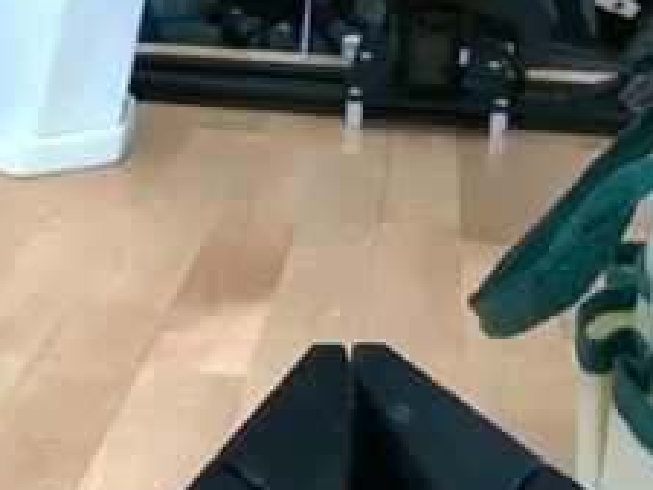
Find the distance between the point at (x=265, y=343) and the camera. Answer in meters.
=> 0.443 m.
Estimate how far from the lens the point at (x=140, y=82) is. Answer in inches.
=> 30.1 in.
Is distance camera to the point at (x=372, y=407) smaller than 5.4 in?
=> Yep.
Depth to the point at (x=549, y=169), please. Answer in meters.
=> 0.667 m.
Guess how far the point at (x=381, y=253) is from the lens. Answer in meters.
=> 0.536 m.
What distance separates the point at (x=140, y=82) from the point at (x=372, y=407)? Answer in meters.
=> 0.709 m.
